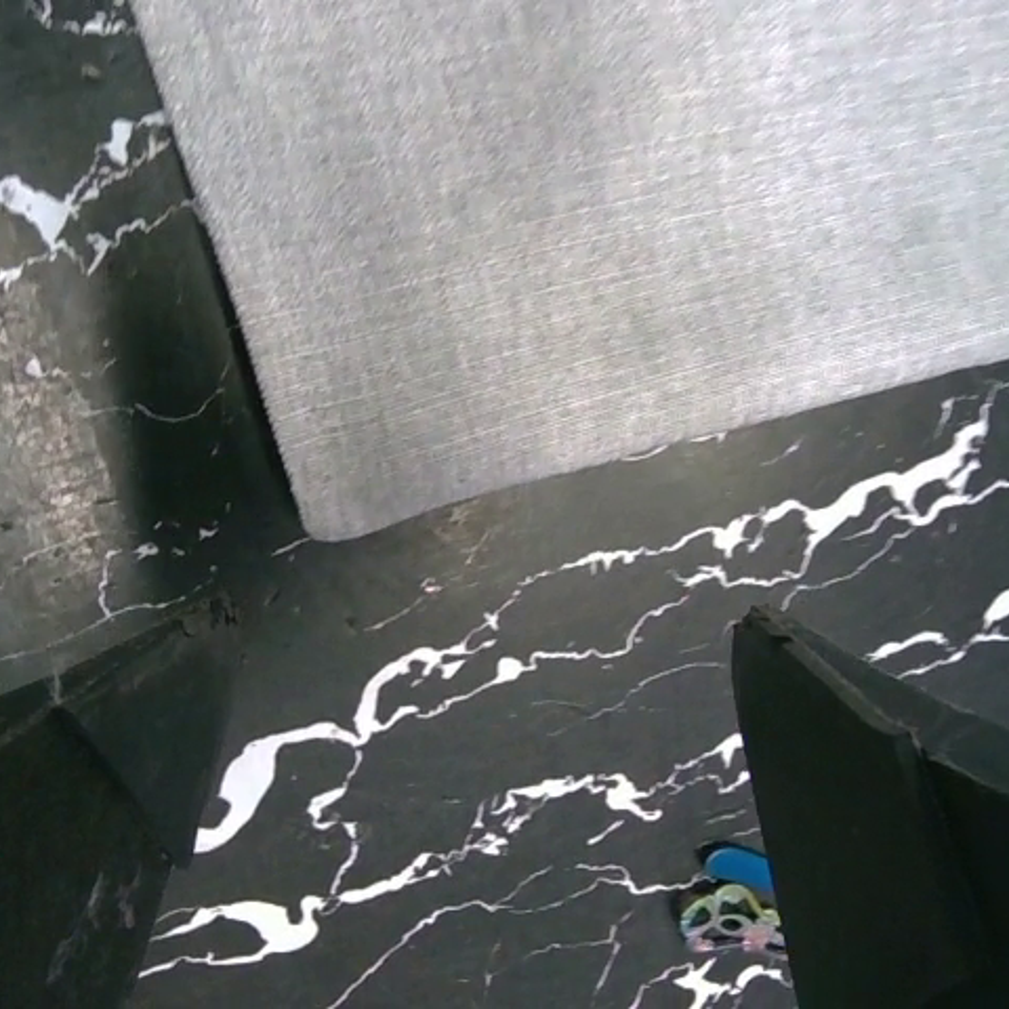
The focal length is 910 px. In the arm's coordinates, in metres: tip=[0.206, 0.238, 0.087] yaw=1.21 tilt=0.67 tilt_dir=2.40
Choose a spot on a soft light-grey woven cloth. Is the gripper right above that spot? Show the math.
Soft light-grey woven cloth: at (608, 225)
Where the gripper would land: (410, 526)
Error right in the image ~ 0.048 m
Error up in the image ~ 0.066 m
Image right, in the arm's axes = (cos(yaw), sin(yaw)) = (cos(1.21), sin(1.21)) = (0.353, 0.936)
Image up, in the arm's axes = (-sin(yaw), cos(yaw)) = (-0.936, 0.353)
Move = error right * image right + error up * image up = 0.048 * (0.353, 0.936) + 0.066 * (-0.936, 0.353) = (-0.045, 0.068) m
Goal = tip + move = (0.206, 0.238) + (-0.045, 0.068) = (0.161, 0.306) m
Distance to move = sqrt((-0.045)**2 + 0.068**2) = 0.082 m
Lined up (within 0.02 m)? 0.082 >= 0.02, so no
